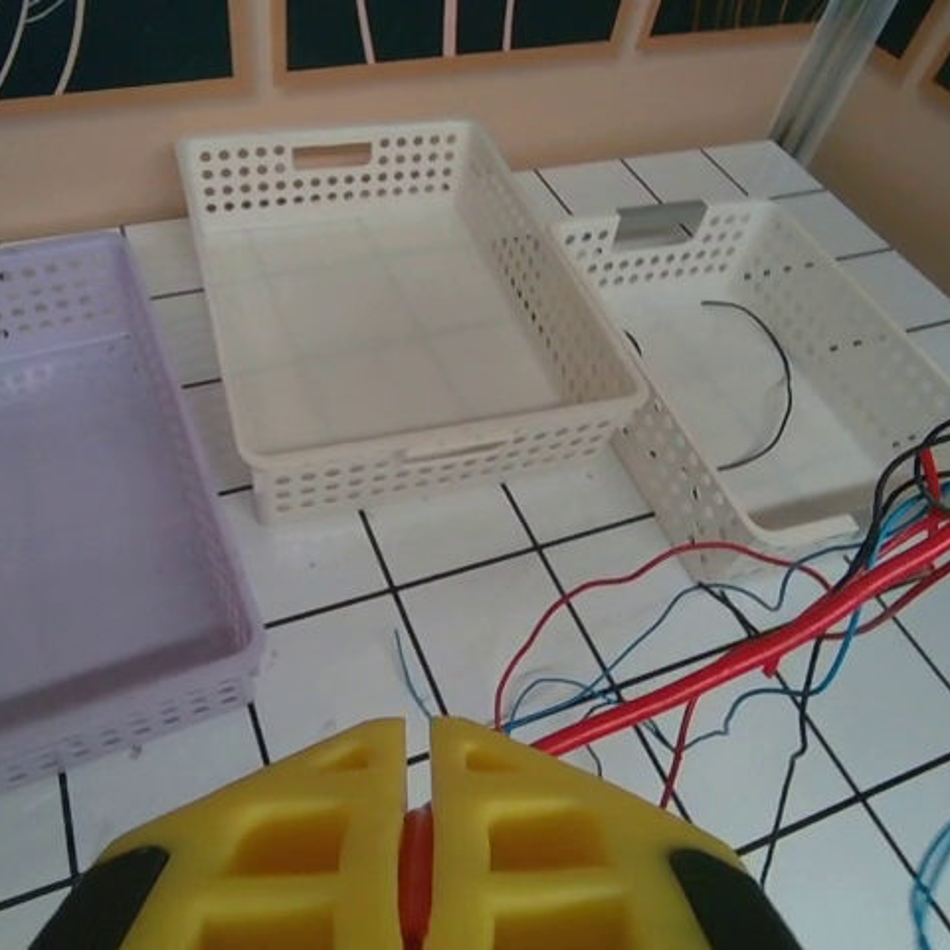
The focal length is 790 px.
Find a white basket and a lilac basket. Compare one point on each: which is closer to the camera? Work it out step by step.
White basket: pixel (414, 347), depth ≈ 60.1 cm
Lilac basket: pixel (10, 598), depth ≈ 44.7 cm
Compare the depths: 44.7 < 60.1
Answer: lilac basket
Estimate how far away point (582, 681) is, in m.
0.45
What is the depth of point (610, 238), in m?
0.60
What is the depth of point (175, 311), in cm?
60.6
